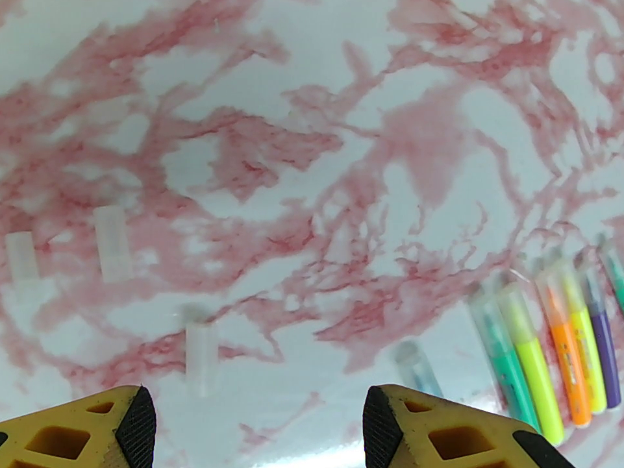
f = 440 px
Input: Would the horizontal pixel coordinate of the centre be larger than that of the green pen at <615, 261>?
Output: no
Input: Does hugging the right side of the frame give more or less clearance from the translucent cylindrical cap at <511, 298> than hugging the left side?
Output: less
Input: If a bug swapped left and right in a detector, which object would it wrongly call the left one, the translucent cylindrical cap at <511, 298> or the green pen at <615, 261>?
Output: the green pen
